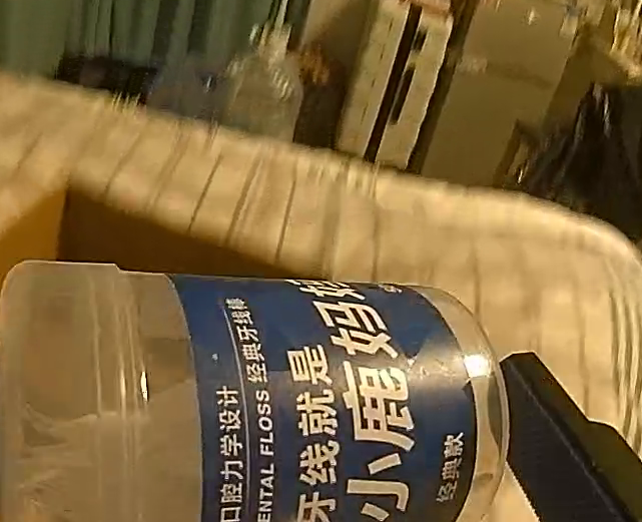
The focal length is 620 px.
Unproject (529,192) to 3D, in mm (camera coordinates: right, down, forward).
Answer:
(535, -161, 1514)

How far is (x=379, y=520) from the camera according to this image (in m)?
0.101

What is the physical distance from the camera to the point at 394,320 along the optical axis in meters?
0.112

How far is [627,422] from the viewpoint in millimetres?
460

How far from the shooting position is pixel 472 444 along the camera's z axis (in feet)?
0.347

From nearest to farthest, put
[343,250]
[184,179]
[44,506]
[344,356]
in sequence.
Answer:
[44,506]
[344,356]
[343,250]
[184,179]

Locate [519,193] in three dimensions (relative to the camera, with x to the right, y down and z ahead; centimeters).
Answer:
(51.1, -16.0, 152.5)

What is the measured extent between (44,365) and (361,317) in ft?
0.178

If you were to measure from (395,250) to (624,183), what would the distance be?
107.0cm

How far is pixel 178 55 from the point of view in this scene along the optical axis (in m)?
2.368

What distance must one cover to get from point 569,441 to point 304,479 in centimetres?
4.1

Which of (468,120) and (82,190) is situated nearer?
(82,190)

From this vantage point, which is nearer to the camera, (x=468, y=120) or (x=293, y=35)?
(x=468, y=120)

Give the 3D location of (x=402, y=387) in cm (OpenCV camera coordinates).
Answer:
(1.4, 2.1, 10.3)

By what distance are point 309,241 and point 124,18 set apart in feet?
7.035

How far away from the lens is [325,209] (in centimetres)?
63.8

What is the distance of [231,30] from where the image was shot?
235.0 centimetres

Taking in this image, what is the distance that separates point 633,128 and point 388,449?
150.5cm

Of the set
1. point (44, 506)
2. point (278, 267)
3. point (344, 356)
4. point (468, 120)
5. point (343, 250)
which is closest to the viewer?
point (44, 506)

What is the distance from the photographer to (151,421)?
86 millimetres

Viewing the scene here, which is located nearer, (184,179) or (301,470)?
(301,470)

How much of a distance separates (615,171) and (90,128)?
4.041 ft

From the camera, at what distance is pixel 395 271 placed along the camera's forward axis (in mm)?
542
